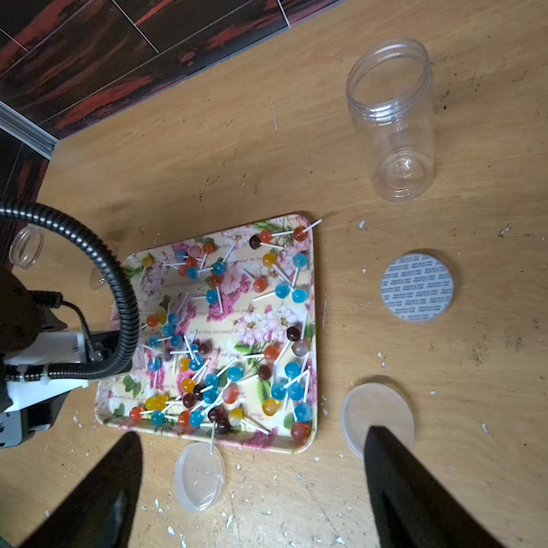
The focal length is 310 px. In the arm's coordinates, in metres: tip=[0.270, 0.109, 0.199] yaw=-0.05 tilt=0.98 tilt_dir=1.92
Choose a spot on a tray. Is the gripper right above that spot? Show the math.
Tray: pixel (277, 322)
Going straight down, the gripper lands at: (367, 427)
Offset right in the picture: about -0.073 m
Offset up in the picture: about 0.087 m
Picture right, in the arm's axes = (cos(yaw), sin(yaw)) = (cos(-0.05), sin(-0.05)) = (0.999, -0.050)
Picture up, in the arm's axes = (-sin(yaw), cos(yaw)) = (0.050, 0.999)
Move = offset right * picture right + offset up * picture up = -0.073 * (0.999, -0.050) + 0.087 * (0.050, 0.999) = (-0.069, 0.091) m
Target = tip + move = (0.270, 0.109) + (-0.069, 0.091) = (0.201, 0.200) m
Length of the move = sqrt((-0.069)^2 + 0.091^2) = 0.114 m
Lined up (within 0.02 m)? 0.114 >= 0.02, so no
